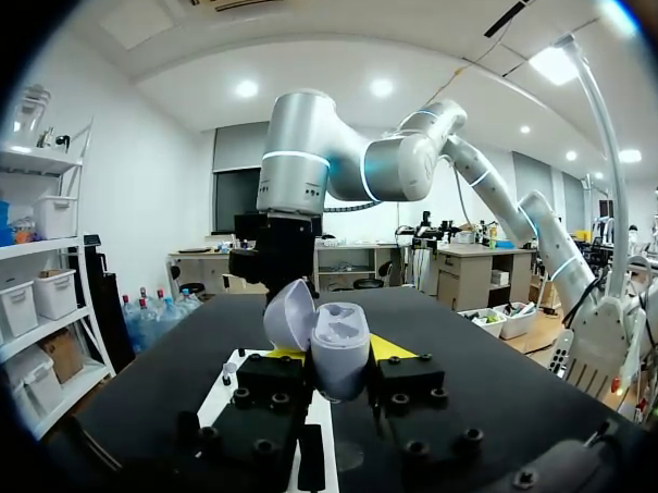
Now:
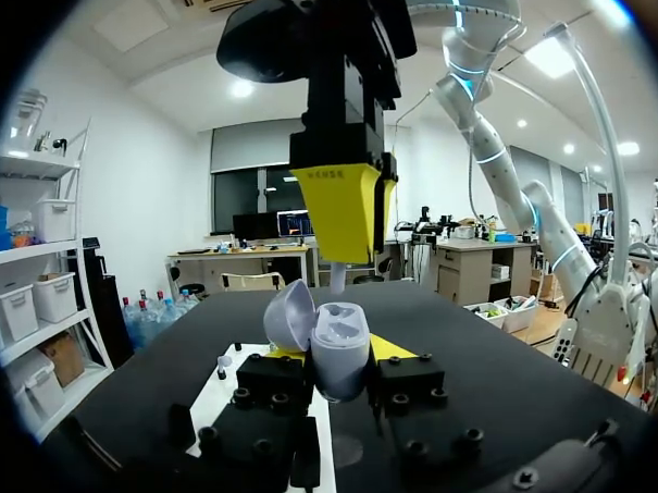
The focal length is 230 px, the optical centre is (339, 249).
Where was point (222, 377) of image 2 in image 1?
[227, 383]
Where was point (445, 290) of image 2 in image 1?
[444, 295]
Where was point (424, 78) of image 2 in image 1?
[430, 83]
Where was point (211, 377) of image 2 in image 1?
[216, 383]
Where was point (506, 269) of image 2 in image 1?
[505, 275]
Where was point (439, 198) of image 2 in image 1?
[441, 204]
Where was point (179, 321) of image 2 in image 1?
[182, 323]
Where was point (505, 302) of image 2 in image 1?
[504, 308]
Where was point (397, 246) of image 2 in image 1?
[398, 250]
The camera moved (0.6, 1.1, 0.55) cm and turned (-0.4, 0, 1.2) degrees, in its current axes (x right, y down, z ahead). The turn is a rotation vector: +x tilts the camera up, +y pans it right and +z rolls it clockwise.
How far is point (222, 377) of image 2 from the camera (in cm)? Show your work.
In image 1: (227, 383)
Lens distortion: too large to triangulate
Estimated depth ≈ 24.0 cm
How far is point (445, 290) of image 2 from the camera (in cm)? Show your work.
In image 1: (444, 295)
Lens distortion: too large to triangulate
Estimated depth ≈ 188.0 cm
